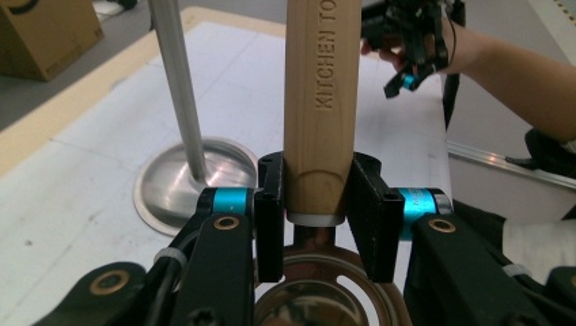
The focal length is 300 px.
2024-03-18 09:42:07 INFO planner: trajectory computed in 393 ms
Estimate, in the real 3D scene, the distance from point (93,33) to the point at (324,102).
82.4 inches
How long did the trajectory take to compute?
393 ms
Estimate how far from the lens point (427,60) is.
12.6 inches
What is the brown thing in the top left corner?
It appears to be a cardboard box.
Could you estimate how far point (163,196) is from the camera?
12.8 inches
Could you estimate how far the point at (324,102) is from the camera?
3.1 inches
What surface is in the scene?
It is a white tabletop with a light wooden edge.
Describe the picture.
A black gripper holds a kitchen tool by its wooden handle above a white work surface, with a metal stand and a person's arm nearby.
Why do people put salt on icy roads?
Salt lowers the freezing point of water, which helps the ice melt.
